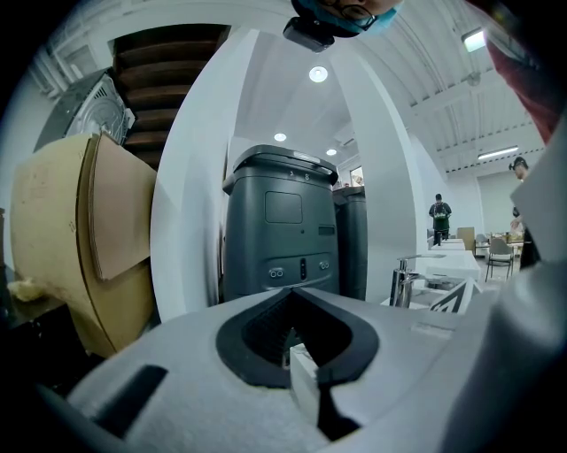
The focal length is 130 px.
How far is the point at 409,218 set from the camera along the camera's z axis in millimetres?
428

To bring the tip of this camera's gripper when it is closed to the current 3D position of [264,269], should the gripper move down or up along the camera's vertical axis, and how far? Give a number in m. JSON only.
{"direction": "down", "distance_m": 0.110}

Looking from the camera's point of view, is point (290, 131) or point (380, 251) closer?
point (380, 251)

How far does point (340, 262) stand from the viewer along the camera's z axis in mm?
938

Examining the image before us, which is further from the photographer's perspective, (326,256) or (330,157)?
(330,157)

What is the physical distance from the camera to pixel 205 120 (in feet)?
1.290

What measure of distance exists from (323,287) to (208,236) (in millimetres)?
673

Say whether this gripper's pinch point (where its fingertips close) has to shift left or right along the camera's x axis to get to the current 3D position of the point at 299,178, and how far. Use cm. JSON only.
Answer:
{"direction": "right", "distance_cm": 4.5}

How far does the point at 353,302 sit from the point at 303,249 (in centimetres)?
46.6

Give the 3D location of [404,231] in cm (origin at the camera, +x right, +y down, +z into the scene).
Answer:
(47.7, 2.9, 44.8)

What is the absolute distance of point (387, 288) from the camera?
19.52 inches

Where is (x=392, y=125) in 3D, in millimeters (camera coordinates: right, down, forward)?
(490, -468, 448)

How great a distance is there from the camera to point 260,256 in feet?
1.547

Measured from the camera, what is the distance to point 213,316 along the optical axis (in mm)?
62

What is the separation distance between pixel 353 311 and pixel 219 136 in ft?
3.518

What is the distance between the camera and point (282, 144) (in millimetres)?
5584

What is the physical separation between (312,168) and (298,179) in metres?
0.084

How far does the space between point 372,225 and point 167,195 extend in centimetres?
81.6

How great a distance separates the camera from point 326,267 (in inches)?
23.20

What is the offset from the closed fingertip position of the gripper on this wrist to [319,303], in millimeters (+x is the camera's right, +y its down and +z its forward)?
(13, -1, -29)

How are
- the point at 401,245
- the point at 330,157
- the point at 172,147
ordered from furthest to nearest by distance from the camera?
the point at 330,157
the point at 401,245
the point at 172,147

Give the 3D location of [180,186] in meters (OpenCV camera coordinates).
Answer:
(-0.299, -0.107, 0.309)

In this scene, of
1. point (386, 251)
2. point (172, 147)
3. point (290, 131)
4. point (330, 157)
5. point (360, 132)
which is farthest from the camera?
point (330, 157)

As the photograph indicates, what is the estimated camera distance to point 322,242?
0.593 meters

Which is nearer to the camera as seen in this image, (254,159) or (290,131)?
(254,159)

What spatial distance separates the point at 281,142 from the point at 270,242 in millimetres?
6226

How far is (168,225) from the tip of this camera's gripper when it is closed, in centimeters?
37.7
